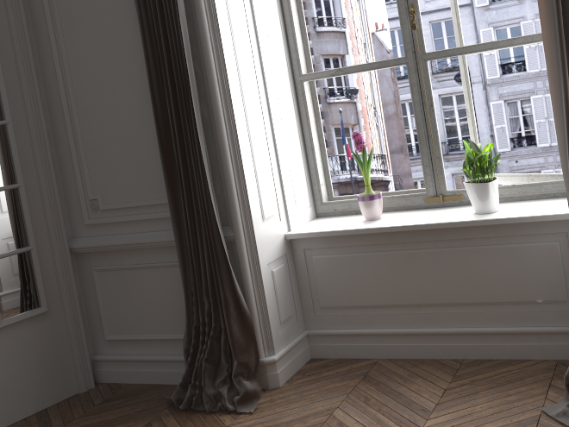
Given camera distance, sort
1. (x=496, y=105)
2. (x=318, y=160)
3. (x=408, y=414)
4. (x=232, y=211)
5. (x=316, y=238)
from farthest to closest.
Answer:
(x=496, y=105)
(x=318, y=160)
(x=316, y=238)
(x=232, y=211)
(x=408, y=414)

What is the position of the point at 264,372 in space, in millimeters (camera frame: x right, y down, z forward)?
(-97, 774, 3844)

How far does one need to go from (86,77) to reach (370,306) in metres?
1.91

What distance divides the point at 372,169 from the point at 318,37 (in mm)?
1317

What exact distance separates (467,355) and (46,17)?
9.14 feet

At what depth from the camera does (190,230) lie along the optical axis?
12.5 ft

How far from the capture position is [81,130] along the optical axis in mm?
4119

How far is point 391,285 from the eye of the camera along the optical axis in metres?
3.88

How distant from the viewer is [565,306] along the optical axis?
351cm

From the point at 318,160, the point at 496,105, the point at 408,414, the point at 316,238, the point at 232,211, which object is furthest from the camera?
the point at 496,105

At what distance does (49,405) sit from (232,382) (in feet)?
3.51

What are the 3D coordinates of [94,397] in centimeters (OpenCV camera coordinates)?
(-100, 96, 418)

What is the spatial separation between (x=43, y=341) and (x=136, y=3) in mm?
1831

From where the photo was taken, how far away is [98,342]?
4.38m

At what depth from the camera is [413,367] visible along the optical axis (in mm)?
3794

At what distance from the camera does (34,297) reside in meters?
4.09

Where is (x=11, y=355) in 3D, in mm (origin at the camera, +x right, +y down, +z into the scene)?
(-1379, 713, 4002)

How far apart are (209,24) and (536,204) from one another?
5.92ft

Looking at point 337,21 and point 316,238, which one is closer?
point 316,238

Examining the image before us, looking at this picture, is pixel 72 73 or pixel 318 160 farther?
pixel 318 160

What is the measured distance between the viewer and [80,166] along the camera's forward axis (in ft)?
13.7

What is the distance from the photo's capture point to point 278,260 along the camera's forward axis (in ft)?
13.0

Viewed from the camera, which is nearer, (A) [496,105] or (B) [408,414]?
(B) [408,414]
